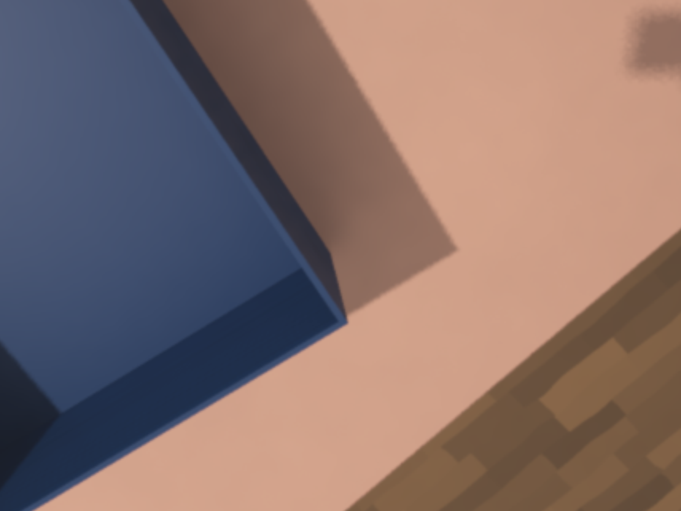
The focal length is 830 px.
camera to the bin at (32, 179) distance pls
(in millimeters) Tell me briefly.

I'd estimate 319 mm.

I'd like the distance from the camera to pixel (621, 462). (in millimeters) Tell me briefly.

It's 1407 mm away.

Tell me the distance between pixel (482, 148) and the bin at (32, 179). (in millimeters) Tell me briefly.

179 mm or so.

Distance from pixel (543, 215) to pixel (498, 471) (millimeters)? Tell me briefly.

About 1120 mm apart.

Give me the range from the camera to pixel (482, 148). (in millimeters) Tell me briefly.

Depth: 336 mm.

